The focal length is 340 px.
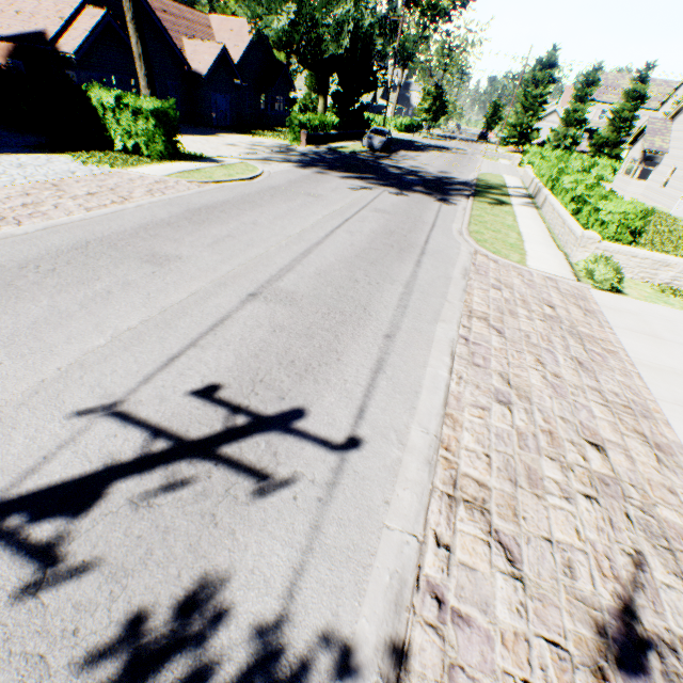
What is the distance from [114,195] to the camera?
10.0m

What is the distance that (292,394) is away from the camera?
4500 millimetres

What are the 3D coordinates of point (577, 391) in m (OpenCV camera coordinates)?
(3.70, 0.78, 5.35)

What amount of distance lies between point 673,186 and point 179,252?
3355cm

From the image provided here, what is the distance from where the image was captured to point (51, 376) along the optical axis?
4215mm

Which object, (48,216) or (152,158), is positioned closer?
(48,216)

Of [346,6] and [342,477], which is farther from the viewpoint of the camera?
[346,6]

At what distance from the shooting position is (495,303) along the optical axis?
755 cm

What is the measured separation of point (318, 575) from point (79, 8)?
91.2 ft

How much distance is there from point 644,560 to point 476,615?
1913mm

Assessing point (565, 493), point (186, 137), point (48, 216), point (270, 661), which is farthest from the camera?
point (186, 137)

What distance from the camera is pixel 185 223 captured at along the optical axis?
9.05 m

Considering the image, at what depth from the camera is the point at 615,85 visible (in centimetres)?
5691

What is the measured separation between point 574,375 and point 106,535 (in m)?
6.61

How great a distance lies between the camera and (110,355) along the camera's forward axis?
4.64 m

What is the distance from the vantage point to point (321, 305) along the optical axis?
6520 millimetres

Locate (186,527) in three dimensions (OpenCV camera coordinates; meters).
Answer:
(-1.37, 1.64, 3.01)

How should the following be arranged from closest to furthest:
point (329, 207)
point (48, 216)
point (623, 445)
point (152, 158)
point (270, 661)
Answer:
point (270, 661)
point (623, 445)
point (48, 216)
point (329, 207)
point (152, 158)

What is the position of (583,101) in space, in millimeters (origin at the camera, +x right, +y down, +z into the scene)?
(31542, -31263, 44562)

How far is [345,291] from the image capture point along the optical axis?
711 centimetres

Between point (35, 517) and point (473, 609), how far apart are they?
3.75 m

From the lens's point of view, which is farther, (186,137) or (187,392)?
(186,137)

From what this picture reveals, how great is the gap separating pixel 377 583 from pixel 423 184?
1996 centimetres
